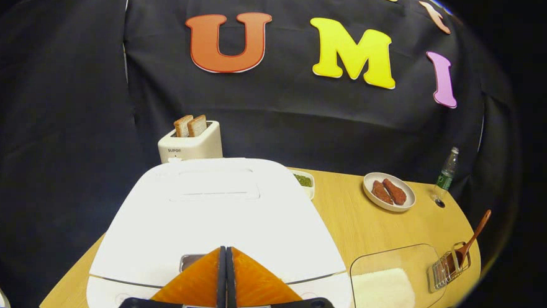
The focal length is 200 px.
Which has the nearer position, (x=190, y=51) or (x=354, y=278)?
(x=354, y=278)

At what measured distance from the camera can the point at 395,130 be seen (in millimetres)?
680

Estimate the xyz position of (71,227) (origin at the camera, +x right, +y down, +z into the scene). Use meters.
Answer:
(-0.692, 0.284, 0.367)

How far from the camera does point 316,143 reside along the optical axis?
2.309 ft

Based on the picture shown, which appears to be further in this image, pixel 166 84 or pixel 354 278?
pixel 166 84

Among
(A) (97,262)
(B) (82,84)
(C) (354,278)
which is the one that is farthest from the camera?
(B) (82,84)

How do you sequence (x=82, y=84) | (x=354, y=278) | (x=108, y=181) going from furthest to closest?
(x=108, y=181)
(x=82, y=84)
(x=354, y=278)

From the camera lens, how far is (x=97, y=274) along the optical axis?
8.3 centimetres

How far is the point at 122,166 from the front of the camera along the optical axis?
58.5 cm

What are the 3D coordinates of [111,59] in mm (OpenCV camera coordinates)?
(-537, -407, 446)

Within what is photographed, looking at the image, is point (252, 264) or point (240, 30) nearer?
point (252, 264)

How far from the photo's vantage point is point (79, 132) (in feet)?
1.306

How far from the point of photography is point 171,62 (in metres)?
0.560

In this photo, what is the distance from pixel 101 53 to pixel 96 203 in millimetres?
633

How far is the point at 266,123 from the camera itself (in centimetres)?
66.9

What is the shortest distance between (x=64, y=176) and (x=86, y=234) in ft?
0.929

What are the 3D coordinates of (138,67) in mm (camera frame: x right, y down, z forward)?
(-477, -387, 547)

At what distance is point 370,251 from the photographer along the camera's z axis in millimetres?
324

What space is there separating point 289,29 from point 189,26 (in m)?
0.342

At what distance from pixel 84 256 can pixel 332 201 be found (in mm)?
610

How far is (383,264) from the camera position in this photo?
0.941 ft

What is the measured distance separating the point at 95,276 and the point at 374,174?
2.377 ft

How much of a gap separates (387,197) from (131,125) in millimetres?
910
